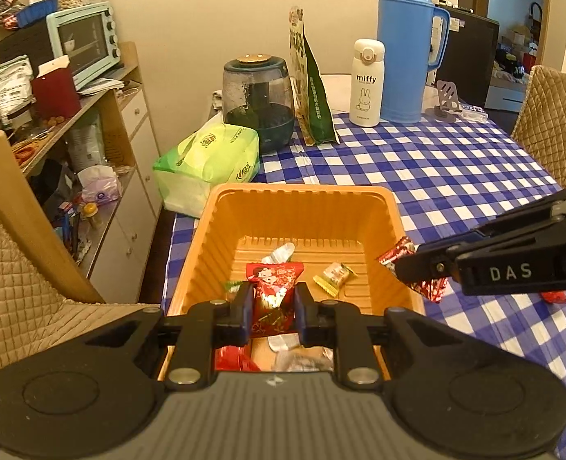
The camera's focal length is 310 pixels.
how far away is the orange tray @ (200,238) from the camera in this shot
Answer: 0.299 m
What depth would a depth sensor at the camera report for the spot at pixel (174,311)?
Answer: 0.237 m
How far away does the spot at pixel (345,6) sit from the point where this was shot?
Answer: 1.003 m
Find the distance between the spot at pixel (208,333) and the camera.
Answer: 0.081 m
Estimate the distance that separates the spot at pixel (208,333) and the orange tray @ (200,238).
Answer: 0.228 m
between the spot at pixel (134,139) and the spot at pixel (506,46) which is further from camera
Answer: the spot at pixel (506,46)
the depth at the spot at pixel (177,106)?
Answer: 1.250 m
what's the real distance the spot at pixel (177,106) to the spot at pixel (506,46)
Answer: 4.527 m
